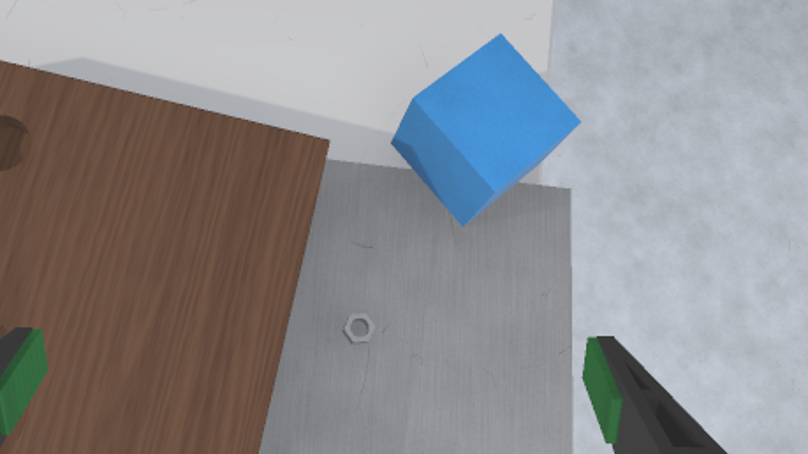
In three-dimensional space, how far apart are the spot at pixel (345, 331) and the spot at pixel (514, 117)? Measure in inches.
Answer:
roughly 3.7 inches
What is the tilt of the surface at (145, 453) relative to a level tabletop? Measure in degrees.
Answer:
roughly 0°
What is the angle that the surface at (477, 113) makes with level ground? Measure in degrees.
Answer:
roughly 0°
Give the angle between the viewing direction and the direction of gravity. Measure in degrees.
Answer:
roughly 19°
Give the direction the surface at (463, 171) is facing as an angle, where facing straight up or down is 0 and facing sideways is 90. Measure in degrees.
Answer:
roughly 89°
